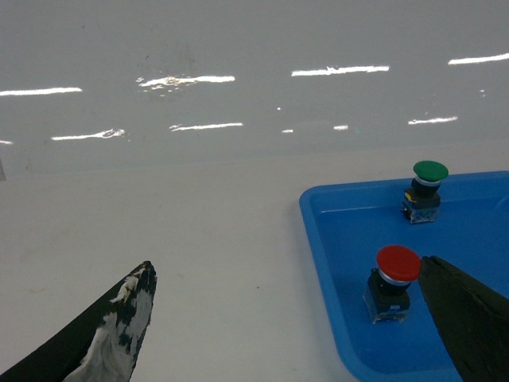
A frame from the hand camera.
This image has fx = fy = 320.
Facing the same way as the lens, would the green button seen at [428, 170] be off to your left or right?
right
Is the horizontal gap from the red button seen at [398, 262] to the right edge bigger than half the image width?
no
